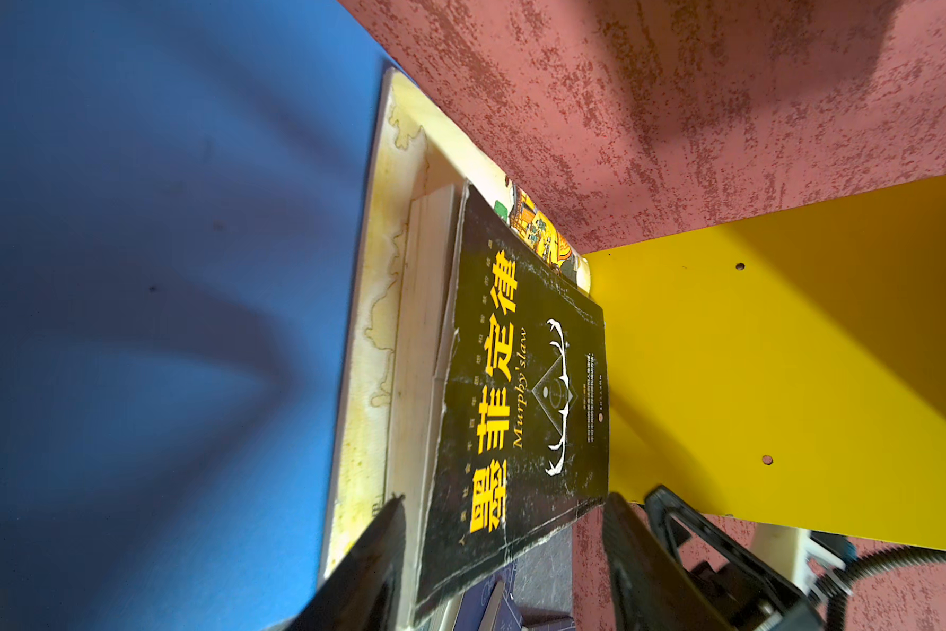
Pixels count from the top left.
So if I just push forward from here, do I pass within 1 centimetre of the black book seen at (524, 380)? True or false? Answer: false
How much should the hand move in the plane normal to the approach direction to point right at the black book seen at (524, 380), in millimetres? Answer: right by 12 millimetres, then down by 22 millimetres
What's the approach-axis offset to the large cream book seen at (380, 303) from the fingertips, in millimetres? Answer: about 64 millimetres
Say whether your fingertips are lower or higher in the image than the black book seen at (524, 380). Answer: lower
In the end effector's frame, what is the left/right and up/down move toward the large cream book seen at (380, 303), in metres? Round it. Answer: left by 0.05 metres, then up by 0.03 metres
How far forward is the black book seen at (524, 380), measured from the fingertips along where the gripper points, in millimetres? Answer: about 84 millimetres
